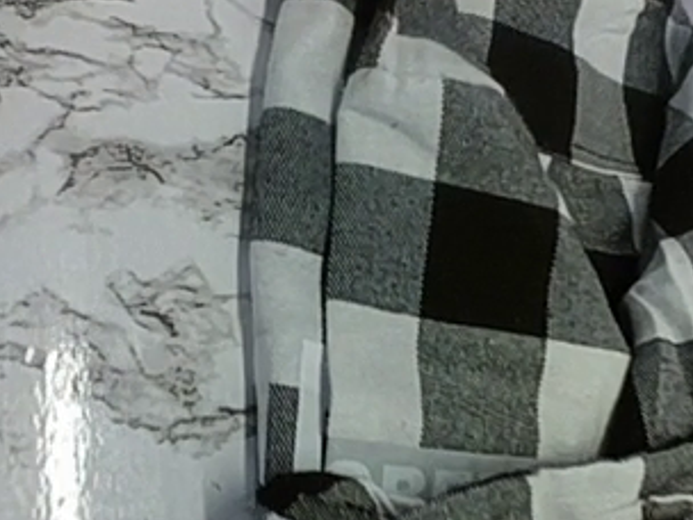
- what is distance of the pale strip at pixel 384,473 to the camera
Use cm. No need to be exact.
- 17 cm.
- Depth to the spot at 147,356, please. Use cm. No need to be exact.
- 18 cm.
- What's the distance to the spot at 514,188 from the camera position (cm)? No need to be exact.
- 20 cm.
- Please tell me the depth of the spot at 115,498 as seen from the camera. Use cm. No need to be exact.
- 16 cm.
- The spot at 299,26 is how far from the camera (cm)? No need to be exact.
- 20 cm.
- At what distance from the camera does the spot at 55,201 appear (cm)? No need to be exact.
- 18 cm.
